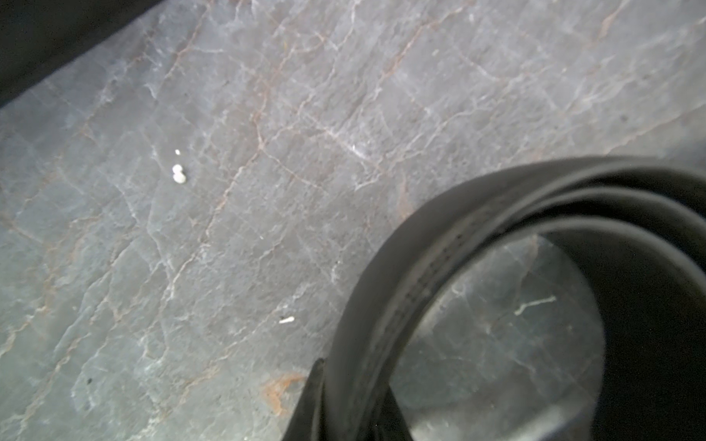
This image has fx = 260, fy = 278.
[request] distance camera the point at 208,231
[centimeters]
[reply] 9.4 centimeters
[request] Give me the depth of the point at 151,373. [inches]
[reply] 3.8 inches
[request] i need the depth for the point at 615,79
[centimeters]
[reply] 9.1 centimeters
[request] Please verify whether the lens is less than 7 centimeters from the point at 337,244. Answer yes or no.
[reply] no
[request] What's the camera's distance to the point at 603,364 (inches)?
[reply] 3.7 inches
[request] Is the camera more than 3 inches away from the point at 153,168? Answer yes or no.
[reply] yes
